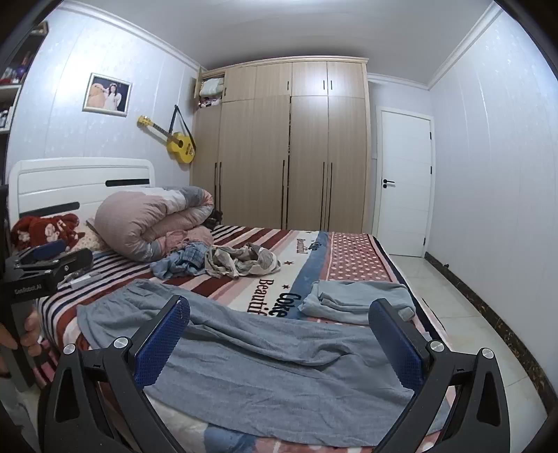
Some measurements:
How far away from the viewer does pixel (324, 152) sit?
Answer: around 210.2 cm
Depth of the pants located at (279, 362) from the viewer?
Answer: around 34.8 cm
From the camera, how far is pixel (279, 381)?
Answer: around 30.7 cm
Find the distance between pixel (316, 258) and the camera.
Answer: around 97.8 cm
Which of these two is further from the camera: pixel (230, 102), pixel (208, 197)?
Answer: pixel (230, 102)
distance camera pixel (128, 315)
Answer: around 41.3 cm
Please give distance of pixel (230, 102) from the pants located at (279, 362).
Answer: around 269.8 cm
